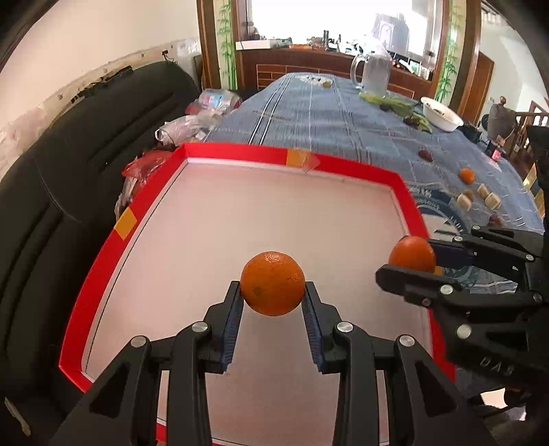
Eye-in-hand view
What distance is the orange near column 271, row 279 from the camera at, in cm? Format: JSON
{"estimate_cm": 9.5}
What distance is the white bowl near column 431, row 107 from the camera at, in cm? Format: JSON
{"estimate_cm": 40.8}
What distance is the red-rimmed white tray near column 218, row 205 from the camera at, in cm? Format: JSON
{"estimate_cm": 19.2}
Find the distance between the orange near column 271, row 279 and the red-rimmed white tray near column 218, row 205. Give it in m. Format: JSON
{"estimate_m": 0.119}
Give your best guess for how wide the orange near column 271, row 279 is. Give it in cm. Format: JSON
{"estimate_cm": 3.2}
